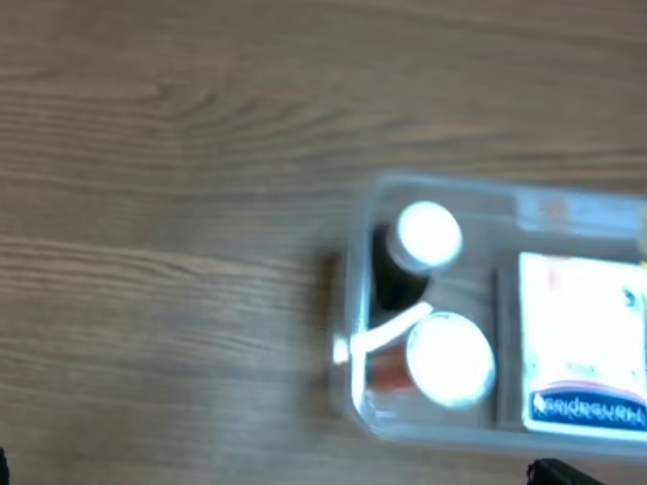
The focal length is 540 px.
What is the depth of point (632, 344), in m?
0.326
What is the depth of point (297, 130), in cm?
38.7
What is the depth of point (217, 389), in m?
0.340
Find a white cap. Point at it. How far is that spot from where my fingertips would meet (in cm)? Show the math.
Where the fingertips would meet: pixel (259, 478), depth ~ 9.5 cm
White cap: pixel (449, 350), depth ~ 21.4 cm
Forward = object depth - fingertip depth = 21.4 - 9.5 = 11.9 cm
Right of the fingertips ~ 7.4 cm
Down from the fingertips ~ -0.8 cm
Distance = sqrt(forward**2 + right**2 + down**2) = sqrt(11.9**2 + 7.4**2 + (-0.8)**2) = 14.0 cm
